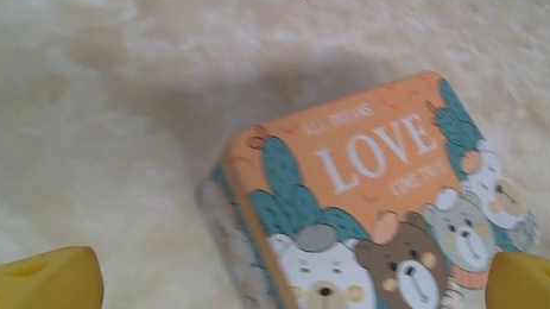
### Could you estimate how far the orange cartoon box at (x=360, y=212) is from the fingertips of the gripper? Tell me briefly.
It measures 15.6 cm.

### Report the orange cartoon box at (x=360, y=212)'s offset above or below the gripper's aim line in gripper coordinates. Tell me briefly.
Go 8.6 cm down.

